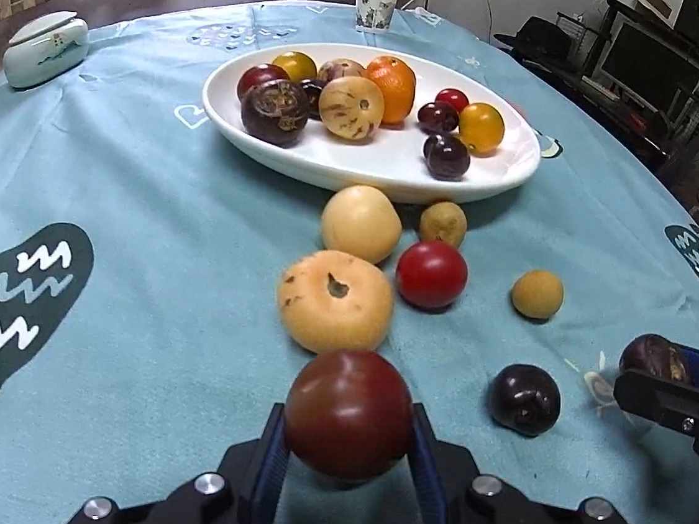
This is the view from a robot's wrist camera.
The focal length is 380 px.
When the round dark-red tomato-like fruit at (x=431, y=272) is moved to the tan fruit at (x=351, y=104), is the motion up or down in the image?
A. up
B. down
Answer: A.
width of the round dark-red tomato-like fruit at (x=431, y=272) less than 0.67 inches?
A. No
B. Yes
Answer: A.
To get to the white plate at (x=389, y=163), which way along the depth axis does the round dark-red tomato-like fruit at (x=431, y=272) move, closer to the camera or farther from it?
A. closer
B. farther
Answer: B.
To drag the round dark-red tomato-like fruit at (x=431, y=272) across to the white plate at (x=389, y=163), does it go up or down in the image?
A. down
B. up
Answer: B.
